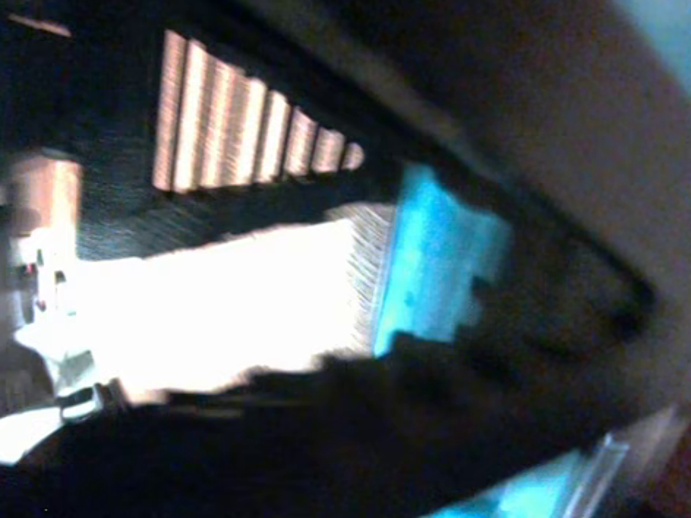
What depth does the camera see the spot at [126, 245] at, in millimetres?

about 105 millimetres

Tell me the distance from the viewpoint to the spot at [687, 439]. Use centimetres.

about 7.7 centimetres

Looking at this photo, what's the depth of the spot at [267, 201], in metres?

about 0.109 metres

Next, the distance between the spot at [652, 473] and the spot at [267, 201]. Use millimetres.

about 88 millimetres

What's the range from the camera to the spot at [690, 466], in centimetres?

about 7.7 centimetres

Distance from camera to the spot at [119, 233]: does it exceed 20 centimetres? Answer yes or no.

no

